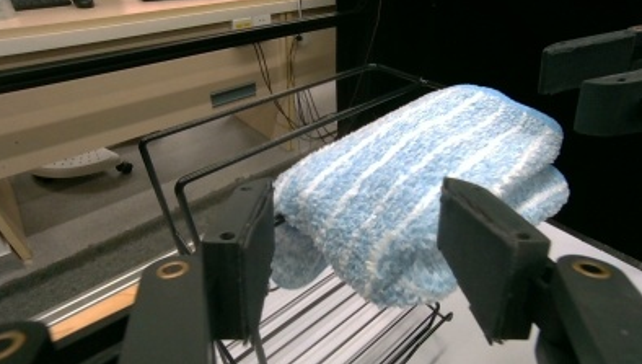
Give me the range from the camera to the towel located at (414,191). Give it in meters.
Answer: approx. 0.134 m
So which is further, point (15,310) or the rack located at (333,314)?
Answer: point (15,310)
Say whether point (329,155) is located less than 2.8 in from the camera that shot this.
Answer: no
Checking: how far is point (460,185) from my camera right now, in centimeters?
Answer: approx. 9.4 cm
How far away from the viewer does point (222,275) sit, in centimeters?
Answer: approx. 6.9 cm
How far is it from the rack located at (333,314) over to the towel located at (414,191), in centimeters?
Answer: approx. 30.9 cm
